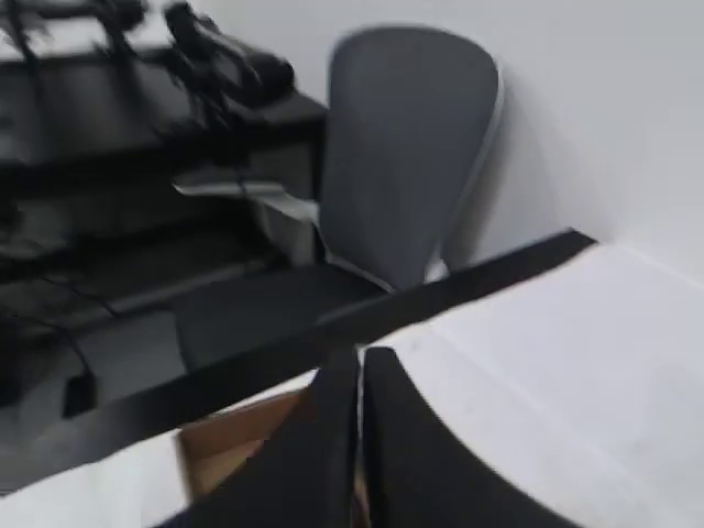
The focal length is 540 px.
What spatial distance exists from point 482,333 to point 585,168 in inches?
14.49

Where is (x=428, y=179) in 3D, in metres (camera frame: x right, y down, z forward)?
(0.140, -0.112, 1.001)

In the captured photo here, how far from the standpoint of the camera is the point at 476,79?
0.922m

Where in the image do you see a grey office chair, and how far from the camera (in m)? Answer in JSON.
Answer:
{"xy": [409, 144], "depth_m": 1.039}

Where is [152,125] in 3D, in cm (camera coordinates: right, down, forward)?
(-48.1, -27.5, 131.0)

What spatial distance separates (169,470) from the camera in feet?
1.631

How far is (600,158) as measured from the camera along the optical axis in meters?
0.843

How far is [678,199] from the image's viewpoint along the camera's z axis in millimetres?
761

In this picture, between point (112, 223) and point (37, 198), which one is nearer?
point (37, 198)

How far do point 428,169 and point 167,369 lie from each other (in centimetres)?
108.8

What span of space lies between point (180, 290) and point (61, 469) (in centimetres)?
146.9

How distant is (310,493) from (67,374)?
1.813 meters

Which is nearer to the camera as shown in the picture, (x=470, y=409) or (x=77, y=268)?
(x=470, y=409)

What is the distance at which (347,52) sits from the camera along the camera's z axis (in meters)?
1.212

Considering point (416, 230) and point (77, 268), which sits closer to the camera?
point (416, 230)

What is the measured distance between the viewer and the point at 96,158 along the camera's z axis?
1.158 meters

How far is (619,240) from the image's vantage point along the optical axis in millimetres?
856

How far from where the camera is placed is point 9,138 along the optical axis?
1219 mm
